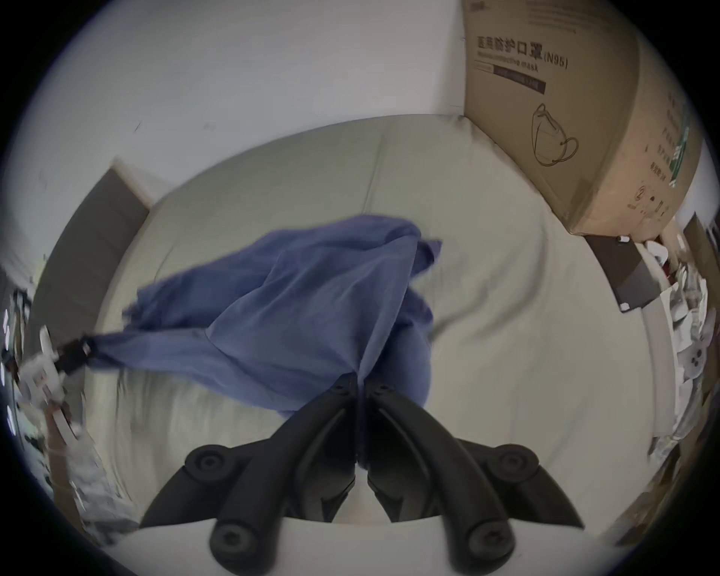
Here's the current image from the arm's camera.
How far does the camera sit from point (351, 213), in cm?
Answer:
32.8
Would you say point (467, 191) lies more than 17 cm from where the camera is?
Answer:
yes
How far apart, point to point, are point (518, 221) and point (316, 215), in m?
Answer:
0.338
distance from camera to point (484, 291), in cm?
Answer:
23.0
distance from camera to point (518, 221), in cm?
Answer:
27.4
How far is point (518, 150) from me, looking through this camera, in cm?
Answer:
33.7
